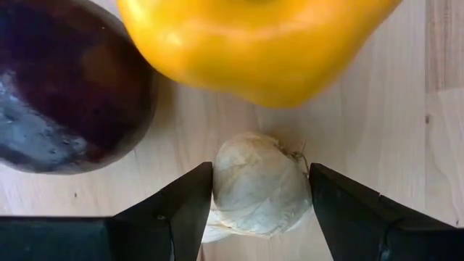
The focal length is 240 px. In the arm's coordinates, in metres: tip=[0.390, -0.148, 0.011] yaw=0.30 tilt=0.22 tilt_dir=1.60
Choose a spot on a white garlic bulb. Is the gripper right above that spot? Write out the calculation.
White garlic bulb: pixel (262, 193)
Going straight down, the gripper lands at: (255, 173)
Gap right in the image ~ -0.001 m
Gap up in the image ~ -0.002 m
Image right, in the arm's axes = (cos(yaw), sin(yaw)) = (cos(0.30), sin(0.30)) = (0.955, 0.296)
Image up, in the arm's axes = (-sin(yaw), cos(yaw)) = (-0.296, 0.955)
Move = gap right * image right + gap up * image up = -0.001 * (0.955, 0.296) + (-0.002) * (-0.296, 0.955) = (0.000, -0.002) m
Target = tip + move = (0.390, -0.148) + (0.000, -0.002) = (0.390, -0.150) m
Distance to move = sqrt(0.000**2 + (-0.002)**2) = 0.002 m
Lined up (within 0.02 m)? 0.002 < 0.02, so yes
